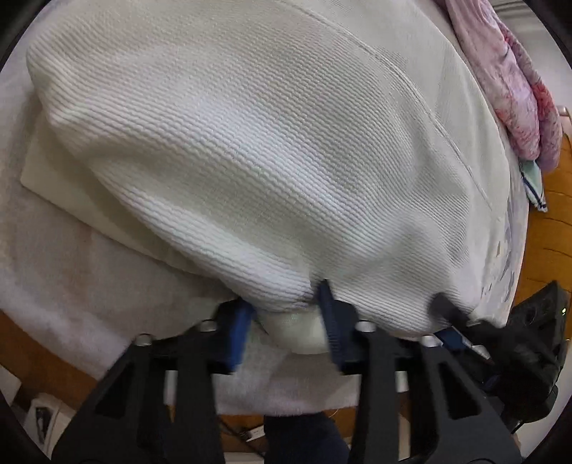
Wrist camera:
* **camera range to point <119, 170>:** 81 mm
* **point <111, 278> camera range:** 98 mm
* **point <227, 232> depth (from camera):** 103 mm
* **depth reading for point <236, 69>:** 88 mm
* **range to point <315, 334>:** 114 mm
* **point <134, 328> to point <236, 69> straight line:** 162 mm
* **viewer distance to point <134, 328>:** 105 mm
